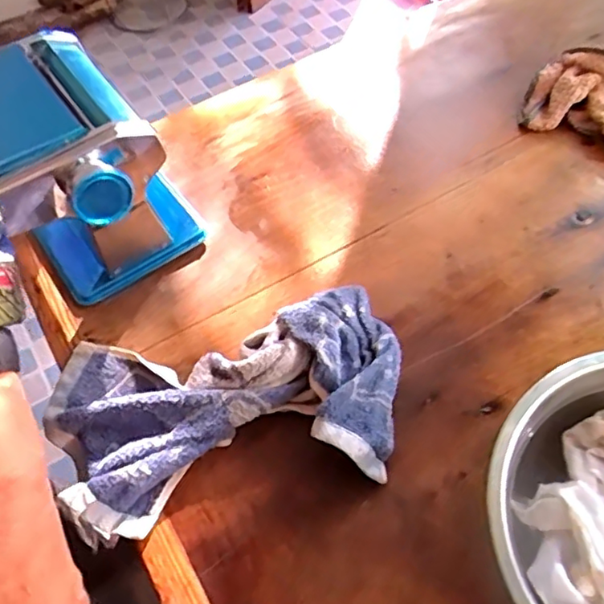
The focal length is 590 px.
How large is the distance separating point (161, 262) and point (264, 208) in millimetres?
115

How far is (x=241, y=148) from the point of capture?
63.6 centimetres

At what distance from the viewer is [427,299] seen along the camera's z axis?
0.513m

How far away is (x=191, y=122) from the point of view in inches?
26.24

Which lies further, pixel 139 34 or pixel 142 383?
pixel 139 34

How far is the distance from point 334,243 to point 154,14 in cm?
168.5

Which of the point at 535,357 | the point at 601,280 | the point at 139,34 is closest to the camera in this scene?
the point at 535,357

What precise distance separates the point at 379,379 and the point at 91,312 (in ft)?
0.875

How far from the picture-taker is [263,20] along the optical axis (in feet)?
6.515

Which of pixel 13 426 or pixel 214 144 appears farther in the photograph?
pixel 214 144

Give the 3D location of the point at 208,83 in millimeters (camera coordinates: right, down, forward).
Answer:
(-282, -661, 1845)

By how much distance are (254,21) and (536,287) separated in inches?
69.02

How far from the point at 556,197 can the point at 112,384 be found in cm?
45.9

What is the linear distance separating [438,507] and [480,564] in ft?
0.152

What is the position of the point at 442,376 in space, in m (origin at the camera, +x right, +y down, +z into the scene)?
(0.114, 0.061, 0.472)

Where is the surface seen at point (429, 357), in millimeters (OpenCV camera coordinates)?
(107, 46, 486)

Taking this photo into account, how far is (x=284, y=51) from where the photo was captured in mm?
1947

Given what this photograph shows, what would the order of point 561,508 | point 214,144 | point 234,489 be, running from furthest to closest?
point 214,144 → point 234,489 → point 561,508

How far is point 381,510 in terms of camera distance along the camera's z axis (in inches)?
16.14

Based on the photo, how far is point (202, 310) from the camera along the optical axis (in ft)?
1.739

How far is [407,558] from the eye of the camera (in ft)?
1.278

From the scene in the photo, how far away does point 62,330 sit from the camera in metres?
0.520

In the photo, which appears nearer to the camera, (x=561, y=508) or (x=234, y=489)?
(x=561, y=508)
